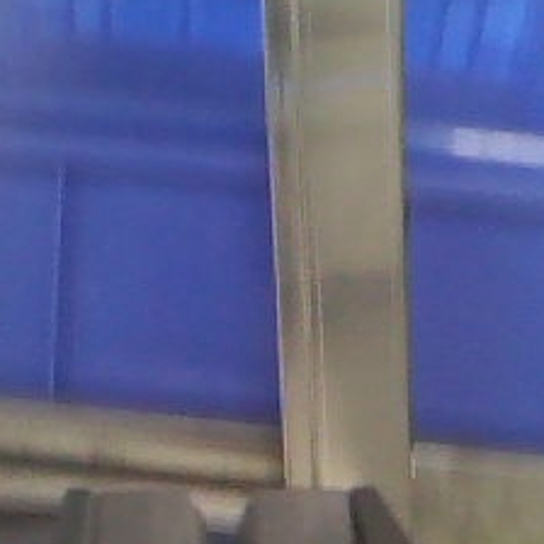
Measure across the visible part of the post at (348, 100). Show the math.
Real size ≈ 6.2 cm
Edges: (268, 103), (402, 99)
Apparent size = √((402 - 268)² + (103 - 99)²) = 134 px
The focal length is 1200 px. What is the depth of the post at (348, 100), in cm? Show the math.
Depth = focal length × real size / apparent size = 1200 × 6.2 / 134 = 55.5 cm
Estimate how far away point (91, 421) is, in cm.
65.6
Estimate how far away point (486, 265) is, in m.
0.650
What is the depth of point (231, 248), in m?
0.655
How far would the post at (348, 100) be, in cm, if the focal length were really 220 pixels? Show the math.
Depth = focal length × real size / apparent size = 220 × 6.2 / 134 = 10.2 cm
